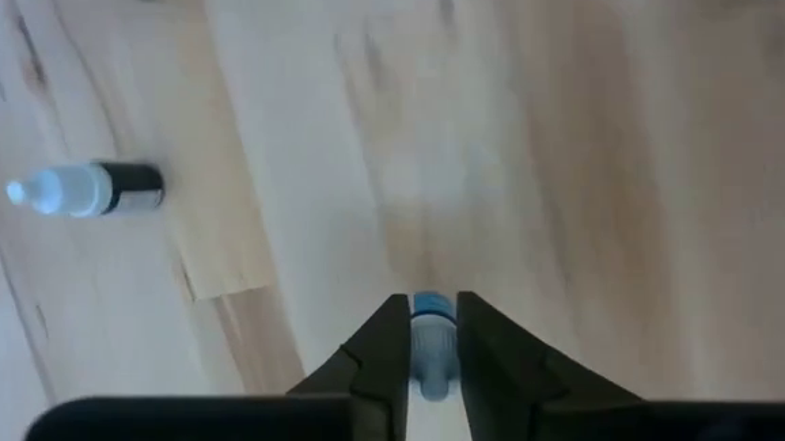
Input: Let's figure out how wide the white-capped bottle at pixel (97, 187) is. (in mm)
Output: The physical width of the white-capped bottle at pixel (97, 187) comes out to 17 millimetres.
Input: Estimate the camera's range to the white-capped bottle at pixel (97, 187). (in mm)
Output: From the viewpoint of this photo, the white-capped bottle at pixel (97, 187) is 142 millimetres away.
